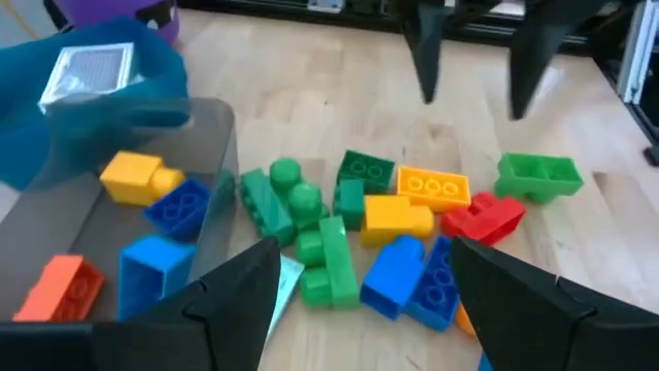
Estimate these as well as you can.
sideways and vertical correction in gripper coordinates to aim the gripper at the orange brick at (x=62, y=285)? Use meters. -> 0.183 meters to the left / 0.075 meters down
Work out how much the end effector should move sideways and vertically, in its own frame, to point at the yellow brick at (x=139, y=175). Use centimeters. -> 16.8 centimeters to the left / 2.7 centimeters down
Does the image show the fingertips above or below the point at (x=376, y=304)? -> above
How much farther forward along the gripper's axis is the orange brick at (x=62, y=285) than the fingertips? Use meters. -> 0.080 meters
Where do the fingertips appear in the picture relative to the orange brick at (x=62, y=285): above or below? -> above
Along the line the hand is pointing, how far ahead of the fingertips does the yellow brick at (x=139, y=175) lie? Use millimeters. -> 162 millimeters
